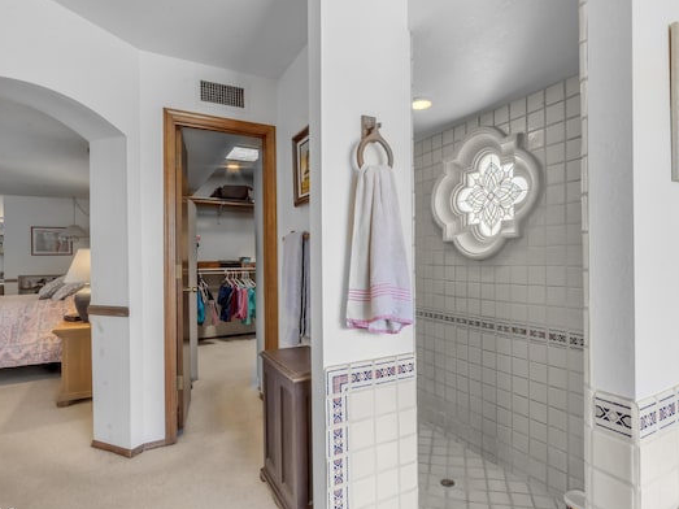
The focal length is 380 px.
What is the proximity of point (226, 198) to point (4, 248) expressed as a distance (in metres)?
3.91

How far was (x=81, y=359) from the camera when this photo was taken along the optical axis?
3.04 meters

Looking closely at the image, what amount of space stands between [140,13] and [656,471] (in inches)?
111

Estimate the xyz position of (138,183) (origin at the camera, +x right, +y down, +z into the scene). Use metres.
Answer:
(-1.22, -0.43, 2.31)

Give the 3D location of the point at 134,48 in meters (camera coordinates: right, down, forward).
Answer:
(-1.25, -1.25, 2.33)

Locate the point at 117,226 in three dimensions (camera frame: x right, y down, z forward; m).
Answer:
(-1.35, -0.17, 2.31)

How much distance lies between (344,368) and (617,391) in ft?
2.70

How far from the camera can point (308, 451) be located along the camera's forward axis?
160cm

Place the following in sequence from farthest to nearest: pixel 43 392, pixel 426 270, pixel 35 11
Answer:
1. pixel 43 392
2. pixel 426 270
3. pixel 35 11

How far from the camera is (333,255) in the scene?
1.41 m

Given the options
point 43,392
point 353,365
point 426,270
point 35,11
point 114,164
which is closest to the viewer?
point 353,365

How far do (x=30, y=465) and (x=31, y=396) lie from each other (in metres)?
1.39

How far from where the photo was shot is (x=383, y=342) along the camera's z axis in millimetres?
1484

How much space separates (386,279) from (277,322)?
1.52m

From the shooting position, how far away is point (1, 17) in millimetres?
1672

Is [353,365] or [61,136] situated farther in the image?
[61,136]

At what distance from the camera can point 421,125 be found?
2562 millimetres

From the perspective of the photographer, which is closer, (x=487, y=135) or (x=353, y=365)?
(x=353, y=365)

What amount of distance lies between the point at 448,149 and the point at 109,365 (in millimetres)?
2589

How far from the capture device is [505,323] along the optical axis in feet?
7.21

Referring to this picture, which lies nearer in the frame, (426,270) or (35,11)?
(35,11)

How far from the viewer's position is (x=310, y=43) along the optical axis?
1.47m

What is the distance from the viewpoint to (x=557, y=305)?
193 centimetres
